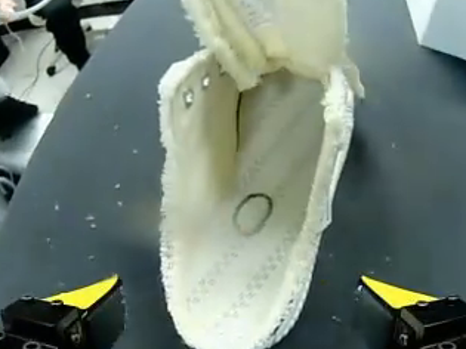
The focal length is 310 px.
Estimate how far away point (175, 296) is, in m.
0.151
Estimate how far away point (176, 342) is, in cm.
17.6
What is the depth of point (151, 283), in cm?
19.4
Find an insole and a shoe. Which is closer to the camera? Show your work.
Insole: at (238, 252), depth: about 19.1 cm
Shoe: at (256, 111), depth: about 24.4 cm
Depths: 19.1 < 24.4
Closer to the camera: insole
